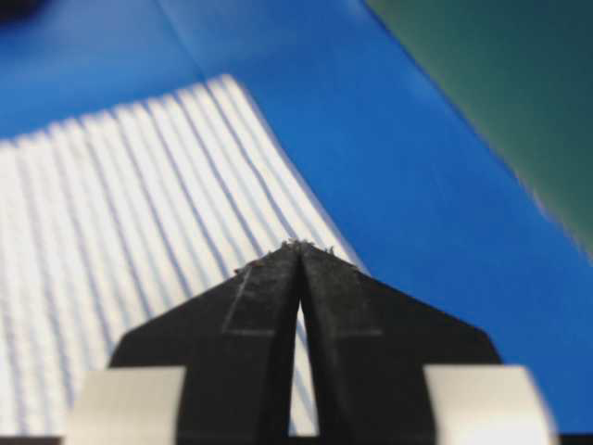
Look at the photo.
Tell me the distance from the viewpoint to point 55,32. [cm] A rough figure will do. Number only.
57
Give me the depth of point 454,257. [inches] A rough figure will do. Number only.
16
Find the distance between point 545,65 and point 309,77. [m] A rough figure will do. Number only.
0.21
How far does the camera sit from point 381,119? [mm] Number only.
501
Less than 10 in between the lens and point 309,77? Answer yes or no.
No.
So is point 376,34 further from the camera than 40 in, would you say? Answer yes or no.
No.
